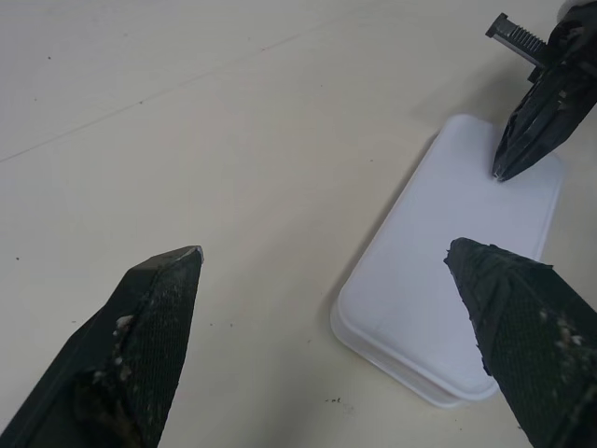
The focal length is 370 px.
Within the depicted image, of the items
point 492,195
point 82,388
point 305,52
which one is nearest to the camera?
point 82,388

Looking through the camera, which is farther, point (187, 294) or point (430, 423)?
point (430, 423)

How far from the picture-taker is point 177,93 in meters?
0.295

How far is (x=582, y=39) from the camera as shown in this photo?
21.2 cm

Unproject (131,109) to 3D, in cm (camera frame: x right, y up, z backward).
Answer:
(-12.8, 8.9, -28.2)

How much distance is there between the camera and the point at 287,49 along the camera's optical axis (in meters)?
0.339

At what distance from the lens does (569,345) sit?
0.060m

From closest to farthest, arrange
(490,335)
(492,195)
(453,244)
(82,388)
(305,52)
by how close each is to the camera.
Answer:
(82,388)
(490,335)
(453,244)
(492,195)
(305,52)

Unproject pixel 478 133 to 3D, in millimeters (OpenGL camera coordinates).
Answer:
(140, 72, -284)

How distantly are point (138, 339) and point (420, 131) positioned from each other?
27.7cm

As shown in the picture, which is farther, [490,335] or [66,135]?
[66,135]

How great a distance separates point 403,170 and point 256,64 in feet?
0.530

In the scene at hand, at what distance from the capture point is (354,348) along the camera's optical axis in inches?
7.93

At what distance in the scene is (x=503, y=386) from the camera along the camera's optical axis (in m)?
0.078

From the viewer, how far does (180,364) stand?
83 mm

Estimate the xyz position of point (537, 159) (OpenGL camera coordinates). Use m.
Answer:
(0.151, 0.042, -0.230)

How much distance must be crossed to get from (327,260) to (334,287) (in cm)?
1.8

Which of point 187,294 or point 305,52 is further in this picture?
point 305,52

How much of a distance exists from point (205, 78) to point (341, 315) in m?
0.225

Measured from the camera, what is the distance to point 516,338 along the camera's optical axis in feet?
0.240

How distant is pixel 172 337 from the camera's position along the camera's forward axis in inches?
3.07

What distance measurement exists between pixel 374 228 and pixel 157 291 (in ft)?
0.609

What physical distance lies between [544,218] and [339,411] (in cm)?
19.1
